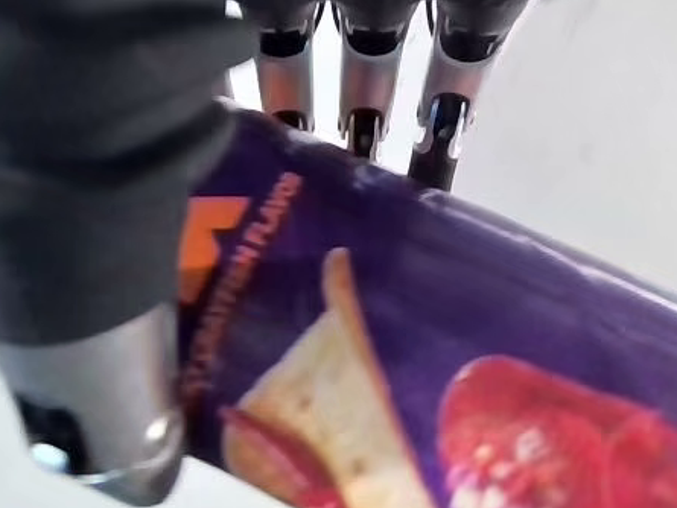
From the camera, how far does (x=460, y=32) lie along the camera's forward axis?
10.6 cm

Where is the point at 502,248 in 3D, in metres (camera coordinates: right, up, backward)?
(0.032, 0.001, -0.092)

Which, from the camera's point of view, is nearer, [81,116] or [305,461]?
[81,116]

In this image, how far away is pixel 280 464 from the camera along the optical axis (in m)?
0.08

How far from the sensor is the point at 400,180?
9.5cm

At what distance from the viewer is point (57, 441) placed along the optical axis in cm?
6.9

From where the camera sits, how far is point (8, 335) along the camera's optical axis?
5.7cm

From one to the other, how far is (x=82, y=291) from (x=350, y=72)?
3.75 inches

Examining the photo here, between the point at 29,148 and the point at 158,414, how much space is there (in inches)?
1.92

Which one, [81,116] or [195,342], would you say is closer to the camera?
[81,116]

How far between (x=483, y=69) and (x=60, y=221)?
10.7 centimetres

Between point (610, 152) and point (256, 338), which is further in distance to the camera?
point (610, 152)

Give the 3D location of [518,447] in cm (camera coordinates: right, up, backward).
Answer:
(3.1, -3.3, -8.4)

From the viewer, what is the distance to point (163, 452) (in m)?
0.08

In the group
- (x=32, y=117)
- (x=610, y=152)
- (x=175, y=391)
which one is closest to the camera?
(x=32, y=117)

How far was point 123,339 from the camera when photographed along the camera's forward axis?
0.207 feet

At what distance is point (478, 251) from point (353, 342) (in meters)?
0.03

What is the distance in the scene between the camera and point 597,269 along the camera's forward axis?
0.09 metres

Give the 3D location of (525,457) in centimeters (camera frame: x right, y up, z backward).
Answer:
(3.2, -3.5, -8.3)

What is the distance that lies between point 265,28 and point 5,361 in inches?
3.20

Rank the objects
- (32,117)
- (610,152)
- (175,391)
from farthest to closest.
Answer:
(610,152) > (175,391) > (32,117)

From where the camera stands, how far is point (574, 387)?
85 millimetres

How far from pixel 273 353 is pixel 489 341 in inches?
1.55
